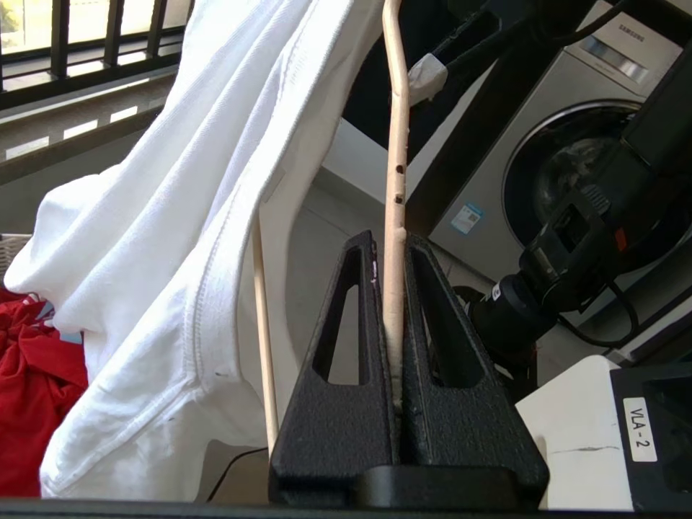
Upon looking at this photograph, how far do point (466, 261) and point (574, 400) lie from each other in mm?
1321

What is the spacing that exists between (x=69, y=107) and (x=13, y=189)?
8.03 inches

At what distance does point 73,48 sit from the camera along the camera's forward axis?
91.6 cm

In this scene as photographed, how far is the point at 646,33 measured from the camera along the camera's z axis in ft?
3.629

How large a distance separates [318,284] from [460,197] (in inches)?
20.90

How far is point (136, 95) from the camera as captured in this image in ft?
3.347

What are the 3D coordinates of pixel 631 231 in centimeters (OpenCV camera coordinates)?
(27.6, -2.7, 45.2)

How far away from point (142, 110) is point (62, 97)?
0.502 feet

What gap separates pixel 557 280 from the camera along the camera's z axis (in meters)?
0.515

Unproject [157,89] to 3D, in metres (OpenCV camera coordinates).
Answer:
(-0.432, -0.389, 1.068)

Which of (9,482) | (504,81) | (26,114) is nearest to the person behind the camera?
(9,482)

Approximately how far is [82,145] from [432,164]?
964 millimetres

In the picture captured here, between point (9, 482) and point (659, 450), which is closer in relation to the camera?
point (659, 450)

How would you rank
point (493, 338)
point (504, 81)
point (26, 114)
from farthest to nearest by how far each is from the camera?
point (504, 81) > point (26, 114) > point (493, 338)

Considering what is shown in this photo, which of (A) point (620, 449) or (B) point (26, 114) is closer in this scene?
(A) point (620, 449)

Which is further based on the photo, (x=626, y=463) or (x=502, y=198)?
(x=502, y=198)

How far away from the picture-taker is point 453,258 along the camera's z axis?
1591 mm

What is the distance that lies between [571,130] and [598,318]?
0.690 meters

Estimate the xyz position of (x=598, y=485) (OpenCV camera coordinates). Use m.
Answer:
(0.122, 0.109, 0.223)

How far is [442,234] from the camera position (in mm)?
1541

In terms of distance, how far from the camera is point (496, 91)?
4.211ft

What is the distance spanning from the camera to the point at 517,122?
1287 millimetres

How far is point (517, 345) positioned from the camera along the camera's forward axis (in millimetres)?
596
